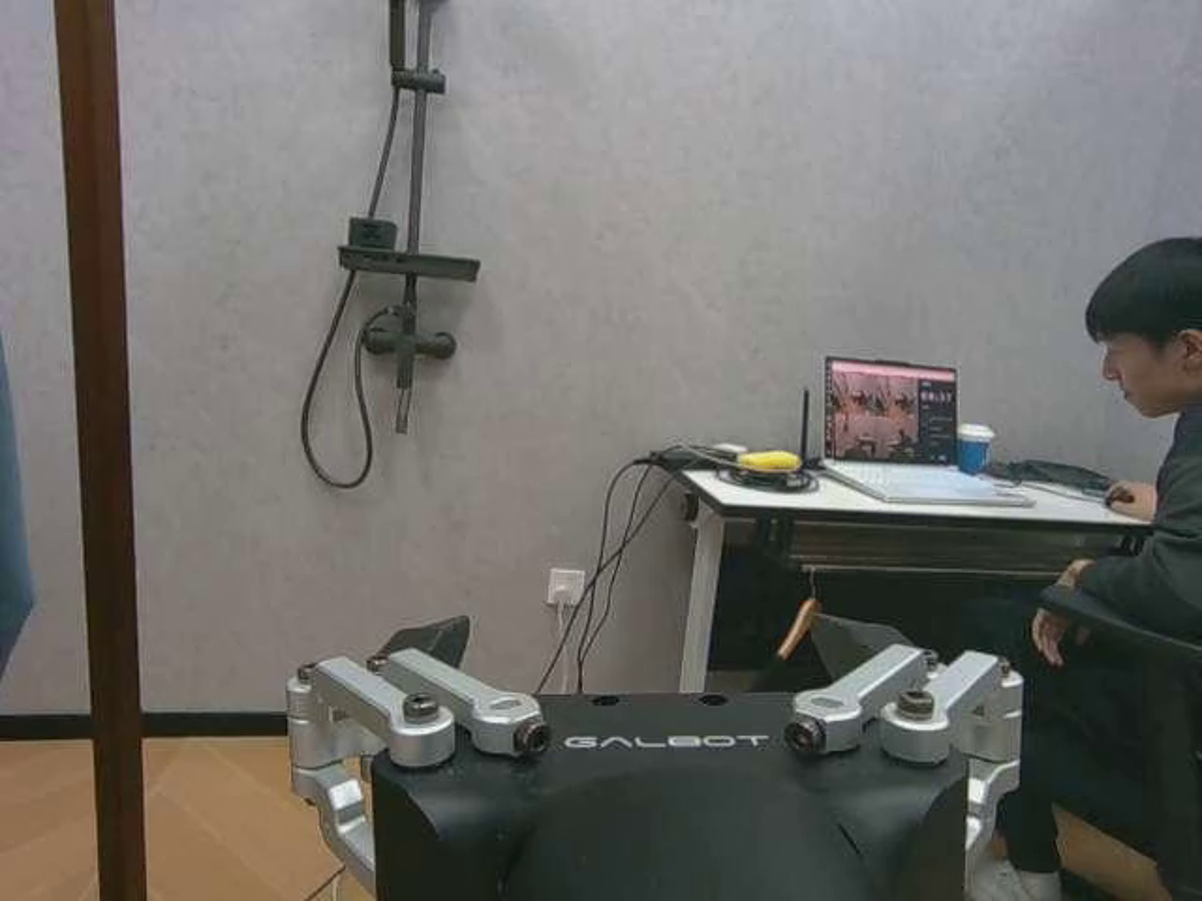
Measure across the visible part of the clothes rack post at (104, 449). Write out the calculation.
Real size ≈ 5.3 cm
Edges: (80, 451), (130, 448)
Size in the image = √((130 − 80)² + (451 − 448)²) = 50 px
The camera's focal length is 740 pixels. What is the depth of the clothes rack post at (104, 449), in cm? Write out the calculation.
Depth = focal length × real size / size in the image = 740 × 5.3 / 50 = 78.4 cm
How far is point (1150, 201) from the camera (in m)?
1.87
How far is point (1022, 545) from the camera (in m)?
1.47
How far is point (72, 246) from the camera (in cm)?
76.2
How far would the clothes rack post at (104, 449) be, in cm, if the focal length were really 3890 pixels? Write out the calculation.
Depth = focal length × real size / size in the image = 3890 × 5.3 / 50 = 412.3 cm
